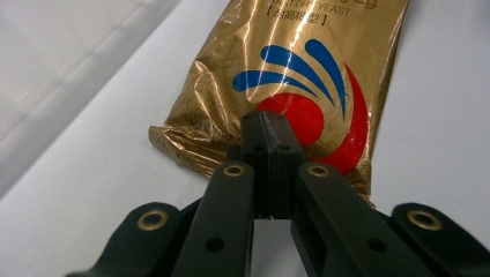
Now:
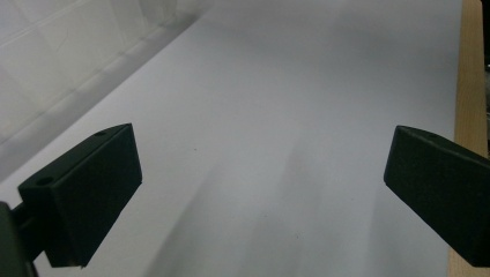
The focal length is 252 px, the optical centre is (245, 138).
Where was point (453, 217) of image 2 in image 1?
on the gripper
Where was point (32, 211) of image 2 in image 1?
on the gripper
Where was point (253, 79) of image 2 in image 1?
hidden
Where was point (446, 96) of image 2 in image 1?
out of view
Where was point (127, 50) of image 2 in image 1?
[97, 46]
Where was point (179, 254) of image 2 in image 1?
out of view
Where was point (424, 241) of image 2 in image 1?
out of view
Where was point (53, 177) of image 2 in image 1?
on the gripper
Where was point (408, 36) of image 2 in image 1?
out of view
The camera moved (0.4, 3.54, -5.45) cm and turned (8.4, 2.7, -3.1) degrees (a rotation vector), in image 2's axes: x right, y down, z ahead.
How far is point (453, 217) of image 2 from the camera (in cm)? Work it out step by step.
In image 1: it moves with the camera, so can't triangulate
Depth by eye ≈ 6.3 cm
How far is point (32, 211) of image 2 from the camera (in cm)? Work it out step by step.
In image 1: it moves with the camera, so can't triangulate
Depth by eye ≈ 5.8 cm
